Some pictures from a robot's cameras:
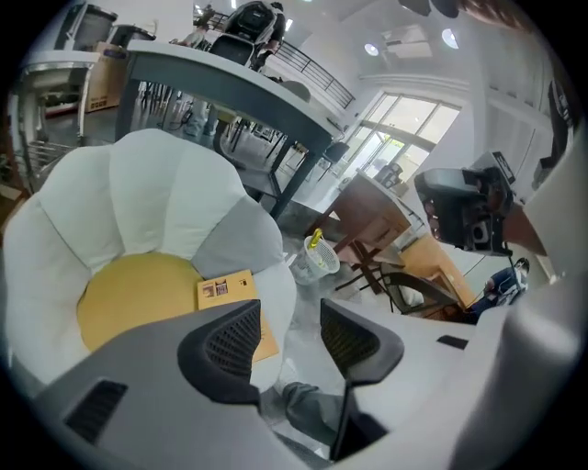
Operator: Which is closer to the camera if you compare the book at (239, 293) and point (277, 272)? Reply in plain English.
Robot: the book at (239, 293)
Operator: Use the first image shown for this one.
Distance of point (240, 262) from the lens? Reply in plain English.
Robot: I'd estimate 0.466 metres.
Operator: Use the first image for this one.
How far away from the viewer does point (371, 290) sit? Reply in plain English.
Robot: Close to 1.476 metres.
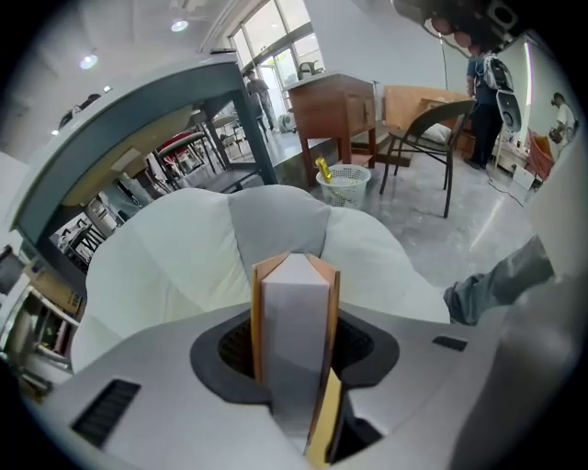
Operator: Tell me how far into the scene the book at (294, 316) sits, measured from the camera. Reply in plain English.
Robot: 0.073 metres, roughly.
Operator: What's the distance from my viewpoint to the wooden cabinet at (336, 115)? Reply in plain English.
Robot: Approximately 0.666 metres.
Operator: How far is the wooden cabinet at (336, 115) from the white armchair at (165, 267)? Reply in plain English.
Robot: It's about 1.038 metres.
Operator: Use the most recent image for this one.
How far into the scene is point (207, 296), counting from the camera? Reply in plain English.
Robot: Its depth is about 0.284 metres.
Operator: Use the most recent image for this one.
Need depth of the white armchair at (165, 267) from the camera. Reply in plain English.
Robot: The camera is 0.249 metres from the white armchair at (165, 267).
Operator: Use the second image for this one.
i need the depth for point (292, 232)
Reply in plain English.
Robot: 0.315 metres from the camera.
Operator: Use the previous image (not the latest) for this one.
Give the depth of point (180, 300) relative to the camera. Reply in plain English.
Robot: The camera is 0.348 metres from point (180, 300).
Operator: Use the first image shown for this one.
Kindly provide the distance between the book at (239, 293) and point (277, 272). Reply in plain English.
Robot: About 0.158 metres apart.
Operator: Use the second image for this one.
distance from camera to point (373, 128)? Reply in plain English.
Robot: 0.933 metres.
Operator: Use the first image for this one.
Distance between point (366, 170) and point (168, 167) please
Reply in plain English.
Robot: About 5.993 metres apart.
